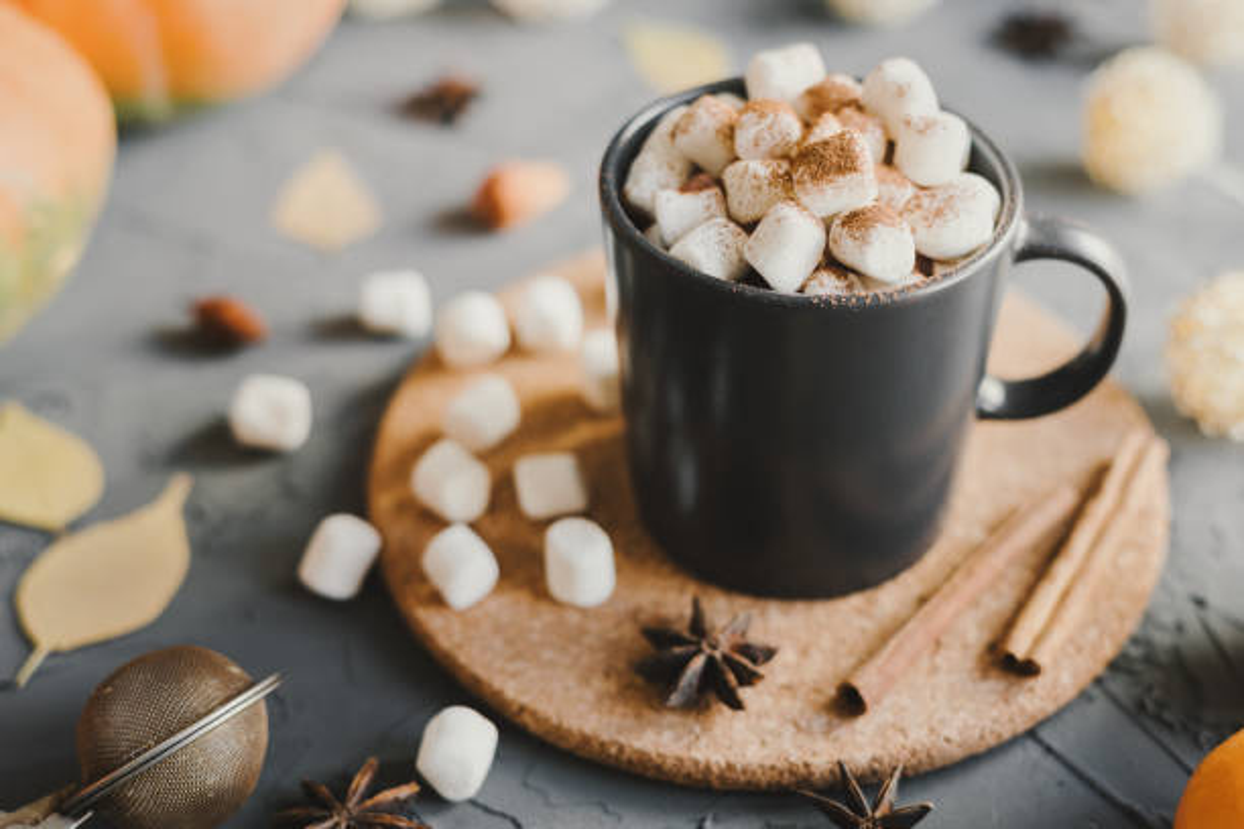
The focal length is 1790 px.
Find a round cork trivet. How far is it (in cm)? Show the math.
Pixel: (816, 639)
Opposite edges: (389, 584), (1145, 602)
Apparent span = √((1145 − 389)² + (602 − 584)²) = 756 px
Real span ≈ 17.4 cm
Depth = focal length × real span ÷ apparent span = 1790 × 17.4 ÷ 756 = 41.2 cm
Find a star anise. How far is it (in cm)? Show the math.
Pixel: (706, 659)
Opposite edges: (641, 663), (775, 653)
Apparent span = √((775 − 641)² + (663 − 653)²) = 134 px
Real span ≈ 3.0 cm
Depth = focal length × real span ÷ apparent span = 1790 × 3.0 ÷ 134 = 40.1 cm
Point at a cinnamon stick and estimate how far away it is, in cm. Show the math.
Pixel: (956, 598)
Opposite edges: (842, 708), (1072, 486)
Apparent span = √((1072 − 842)² + (708 − 486)²) = 320 px
Real span ≈ 7.4 cm
Depth = focal length × real span ÷ apparent span = 1790 × 7.4 ÷ 320 = 41.4 cm
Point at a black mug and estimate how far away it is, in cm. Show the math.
Pixel: (820, 393)
Opposite edges: (629, 441), (1125, 315)
Apparent span = √((1125 − 629)² + (441 − 315)²) = 512 px
Real span ≈ 11.0 cm
Depth = focal length × real span ÷ apparent span = 1790 × 11.0 ÷ 512 = 38.5 cm
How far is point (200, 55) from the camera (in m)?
0.55
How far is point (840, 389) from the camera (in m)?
0.37
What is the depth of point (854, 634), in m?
0.41
